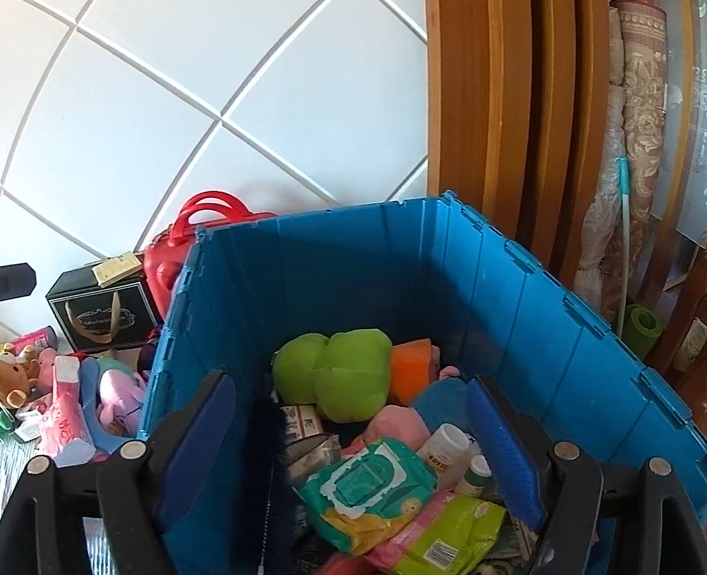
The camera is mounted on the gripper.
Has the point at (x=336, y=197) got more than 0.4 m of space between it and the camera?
Yep.

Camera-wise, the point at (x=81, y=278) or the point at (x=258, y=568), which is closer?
The point at (x=258, y=568).

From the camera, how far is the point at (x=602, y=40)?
Approx. 0.569 m.

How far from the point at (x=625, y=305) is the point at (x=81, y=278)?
Approx. 1.658 m.

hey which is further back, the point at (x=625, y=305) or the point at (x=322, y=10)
The point at (x=625, y=305).

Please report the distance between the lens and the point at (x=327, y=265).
Approx. 0.586 m.

